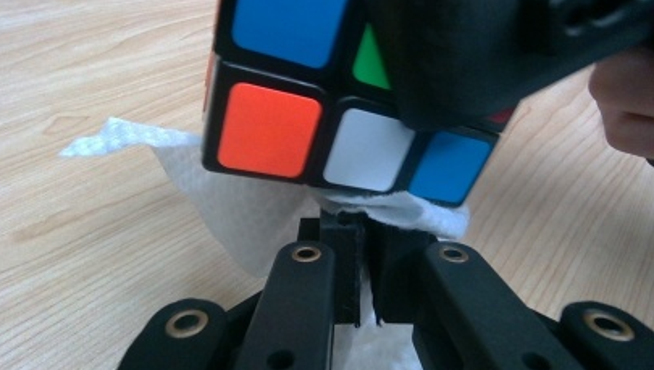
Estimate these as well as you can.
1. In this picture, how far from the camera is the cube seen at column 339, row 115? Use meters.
approximately 0.052 m
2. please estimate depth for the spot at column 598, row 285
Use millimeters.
approximately 172 mm
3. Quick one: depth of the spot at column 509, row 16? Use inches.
approximately 1.6 in
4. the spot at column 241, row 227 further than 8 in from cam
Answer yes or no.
no
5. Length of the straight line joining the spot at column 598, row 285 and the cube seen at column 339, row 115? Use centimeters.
approximately 18.9 cm
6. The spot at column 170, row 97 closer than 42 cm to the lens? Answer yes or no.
yes
